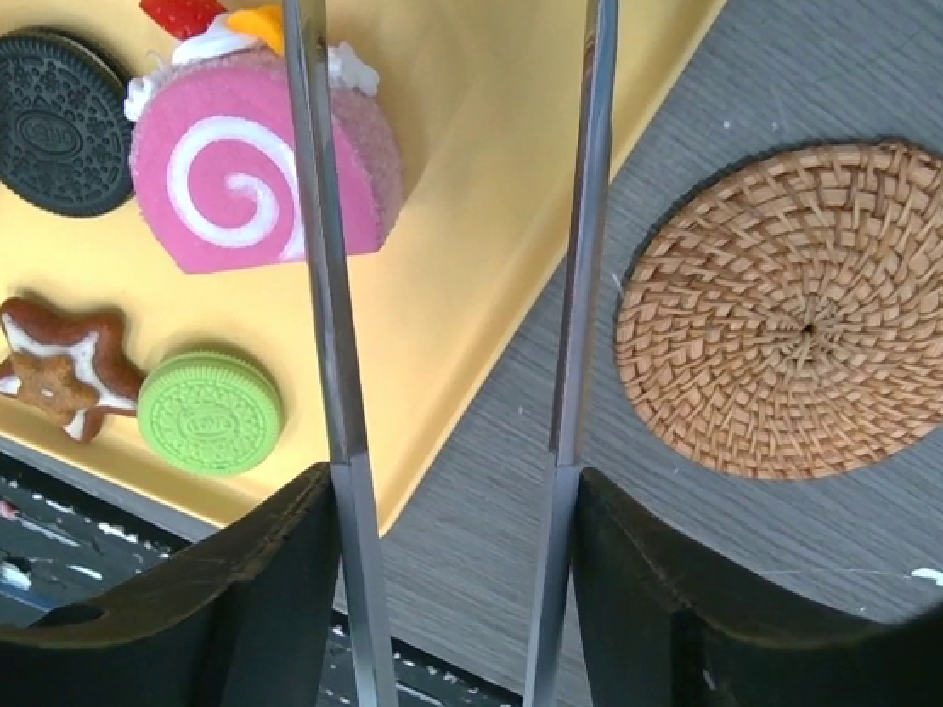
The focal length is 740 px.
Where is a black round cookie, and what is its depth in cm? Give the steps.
Location: (43, 90)
Endpoints: (48, 28), (48, 209)
Apparent size = 209 - 28 = 181 px
Physical size ≈ 4.5 cm
Depth = focal length · physical size / apparent size = 740 · 4.5 / 181 = 18.4 cm
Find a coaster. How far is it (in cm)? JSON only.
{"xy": [813, 320], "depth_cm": 20.6}
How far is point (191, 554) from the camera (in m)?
0.10
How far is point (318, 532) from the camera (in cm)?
12.3
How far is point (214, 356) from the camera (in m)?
0.23
